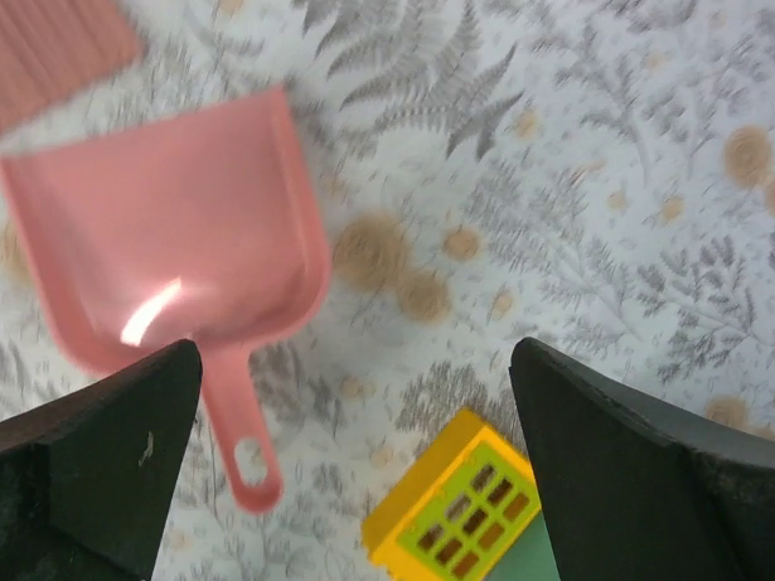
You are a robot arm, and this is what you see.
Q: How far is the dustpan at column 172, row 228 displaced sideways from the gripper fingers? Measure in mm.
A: left: 98
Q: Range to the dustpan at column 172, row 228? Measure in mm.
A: 289
